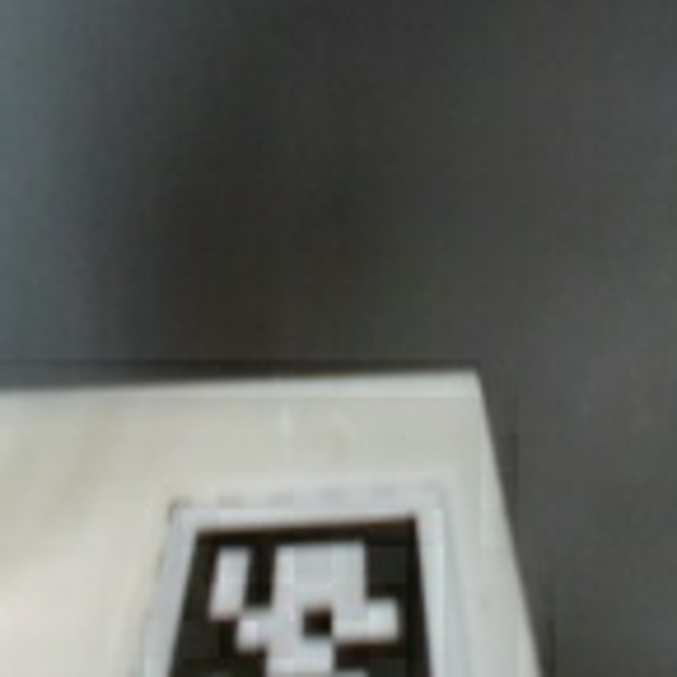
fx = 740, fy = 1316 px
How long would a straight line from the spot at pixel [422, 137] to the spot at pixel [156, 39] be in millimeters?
49
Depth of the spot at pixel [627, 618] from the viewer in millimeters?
155
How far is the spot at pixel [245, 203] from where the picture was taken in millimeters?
139
